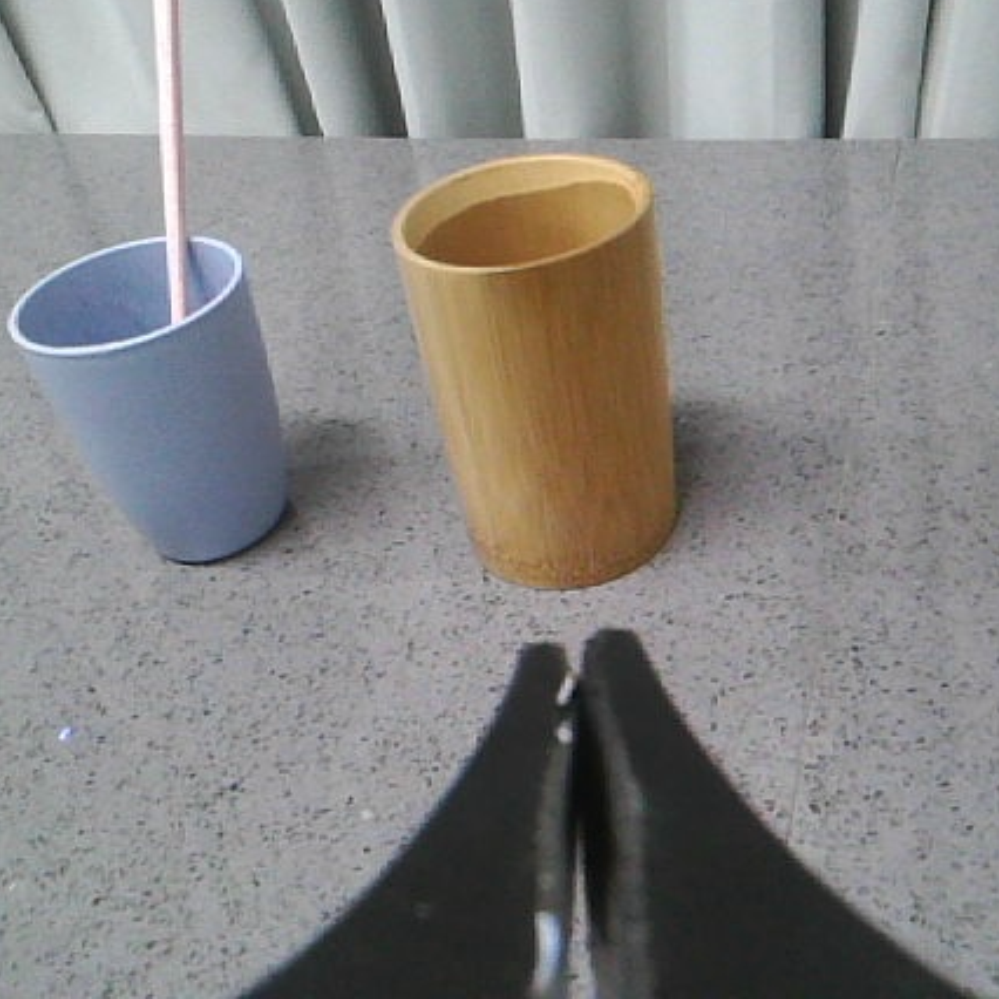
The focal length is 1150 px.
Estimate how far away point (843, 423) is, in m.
0.46
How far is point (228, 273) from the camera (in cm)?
41.5
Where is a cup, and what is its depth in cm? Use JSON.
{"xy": [165, 402], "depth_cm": 38.1}
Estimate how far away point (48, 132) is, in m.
0.85
